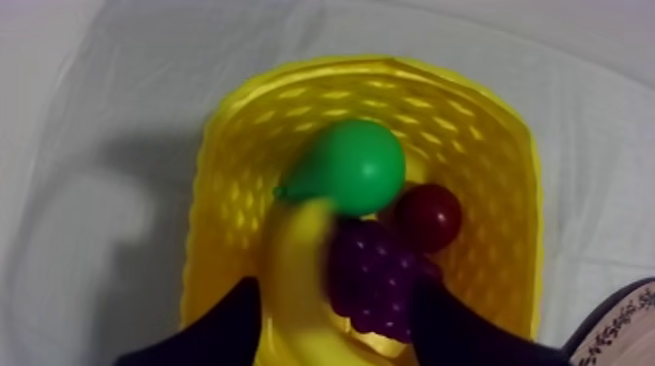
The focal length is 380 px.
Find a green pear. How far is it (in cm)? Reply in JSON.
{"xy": [359, 165], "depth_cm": 25.6}
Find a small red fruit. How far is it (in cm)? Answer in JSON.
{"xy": [427, 216], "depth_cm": 26.8}
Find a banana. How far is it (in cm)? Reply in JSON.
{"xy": [295, 282], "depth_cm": 25.2}
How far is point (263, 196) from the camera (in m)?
0.28
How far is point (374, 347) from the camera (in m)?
0.26
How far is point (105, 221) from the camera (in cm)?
31.6
